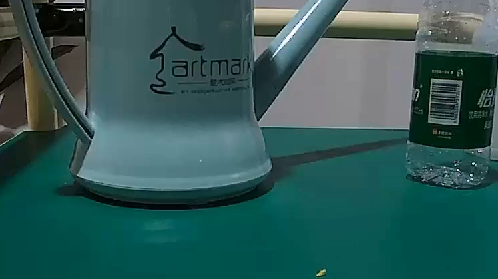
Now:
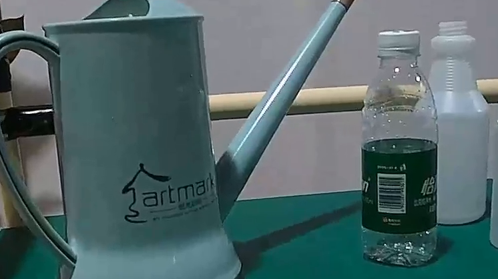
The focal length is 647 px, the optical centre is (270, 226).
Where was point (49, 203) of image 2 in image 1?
hidden
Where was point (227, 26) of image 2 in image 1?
out of view
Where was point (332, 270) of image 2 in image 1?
[371, 183]
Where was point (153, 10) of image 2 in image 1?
out of view
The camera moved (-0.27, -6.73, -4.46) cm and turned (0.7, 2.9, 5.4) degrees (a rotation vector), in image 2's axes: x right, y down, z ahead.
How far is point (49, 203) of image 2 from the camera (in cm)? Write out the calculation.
Same point in image 1: hidden, so can't triangulate
Depth by eye: about 169.8 cm
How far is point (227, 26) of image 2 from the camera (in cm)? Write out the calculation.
Same point in image 1: out of view, so can't triangulate
Depth by eye: about 165.4 cm
